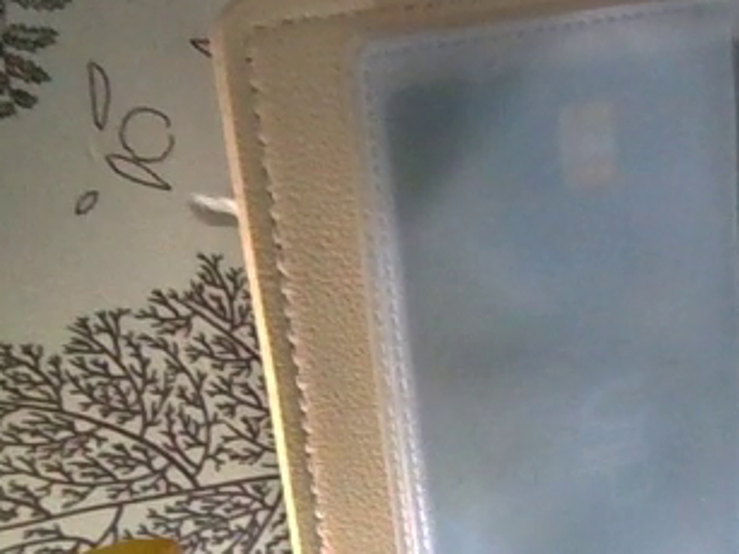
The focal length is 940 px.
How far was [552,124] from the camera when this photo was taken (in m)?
0.114

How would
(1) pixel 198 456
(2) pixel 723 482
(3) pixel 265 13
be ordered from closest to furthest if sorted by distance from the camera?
1. (3) pixel 265 13
2. (1) pixel 198 456
3. (2) pixel 723 482

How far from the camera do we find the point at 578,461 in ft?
0.423

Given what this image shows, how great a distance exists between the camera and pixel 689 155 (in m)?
0.122

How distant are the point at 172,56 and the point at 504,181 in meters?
0.041

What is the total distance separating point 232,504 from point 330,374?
0.076ft

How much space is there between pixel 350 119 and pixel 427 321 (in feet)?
0.088

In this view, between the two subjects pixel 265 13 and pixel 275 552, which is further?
pixel 275 552

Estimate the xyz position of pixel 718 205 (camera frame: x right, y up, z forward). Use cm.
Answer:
(4.9, 1.0, 12.6)

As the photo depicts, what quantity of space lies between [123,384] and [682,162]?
0.076 m

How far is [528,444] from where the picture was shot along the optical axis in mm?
125

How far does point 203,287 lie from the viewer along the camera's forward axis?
0.374 feet

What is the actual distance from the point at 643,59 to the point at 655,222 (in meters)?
0.022

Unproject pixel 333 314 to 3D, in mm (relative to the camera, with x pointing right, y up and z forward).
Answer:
(-4, -4, 112)

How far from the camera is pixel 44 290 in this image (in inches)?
4.25

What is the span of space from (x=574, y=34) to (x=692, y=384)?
0.054 m

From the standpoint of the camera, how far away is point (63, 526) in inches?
4.56

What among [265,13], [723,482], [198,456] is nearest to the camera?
[265,13]

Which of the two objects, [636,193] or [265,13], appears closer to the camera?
[265,13]

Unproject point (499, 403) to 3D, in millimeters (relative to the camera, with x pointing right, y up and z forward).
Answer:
(17, -16, 122)

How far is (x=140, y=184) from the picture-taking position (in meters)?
0.108

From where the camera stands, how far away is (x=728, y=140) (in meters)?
0.124

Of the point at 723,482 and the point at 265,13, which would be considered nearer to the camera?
the point at 265,13
